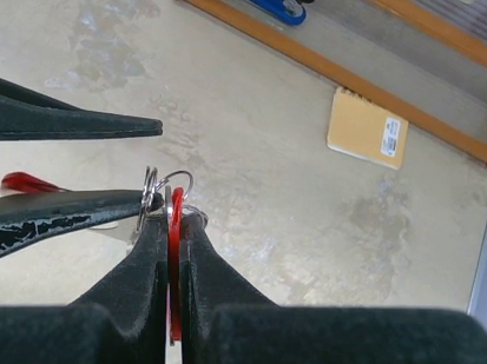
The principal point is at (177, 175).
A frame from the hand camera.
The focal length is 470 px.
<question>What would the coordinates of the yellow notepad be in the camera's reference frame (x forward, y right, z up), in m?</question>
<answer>(0.585, 0.237, 0.056)</answer>
